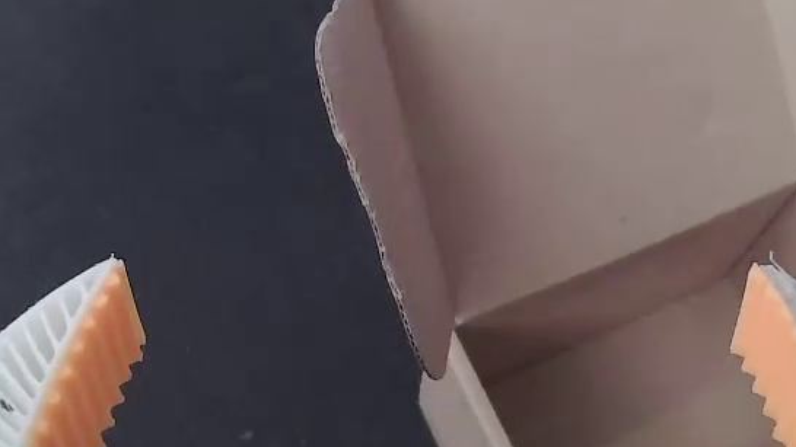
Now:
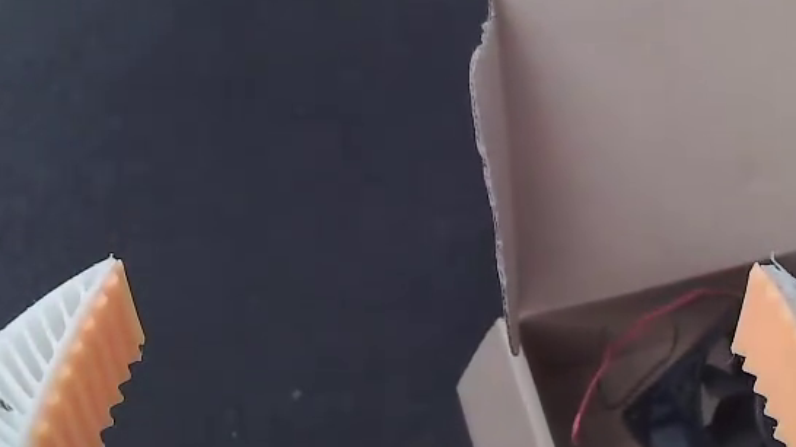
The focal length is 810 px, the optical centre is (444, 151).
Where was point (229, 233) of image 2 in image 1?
[151, 271]
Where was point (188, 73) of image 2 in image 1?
[91, 107]
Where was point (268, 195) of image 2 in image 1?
[186, 223]
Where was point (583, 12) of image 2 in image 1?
out of view
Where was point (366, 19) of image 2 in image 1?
[269, 16]
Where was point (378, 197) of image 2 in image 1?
[303, 205]
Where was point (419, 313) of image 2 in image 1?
[364, 326]
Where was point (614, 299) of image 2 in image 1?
[566, 282]
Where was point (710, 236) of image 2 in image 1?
[669, 191]
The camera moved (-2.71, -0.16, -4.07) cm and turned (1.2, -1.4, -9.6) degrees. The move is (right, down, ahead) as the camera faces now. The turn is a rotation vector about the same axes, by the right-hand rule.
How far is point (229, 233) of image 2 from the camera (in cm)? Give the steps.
Match in image 1: (151, 271)
Lens distortion: too large to triangulate
Estimated depth ≈ 39.0 cm
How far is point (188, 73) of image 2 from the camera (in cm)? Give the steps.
Match in image 1: (91, 107)
Lens distortion: too large to triangulate
Estimated depth ≈ 44.0 cm
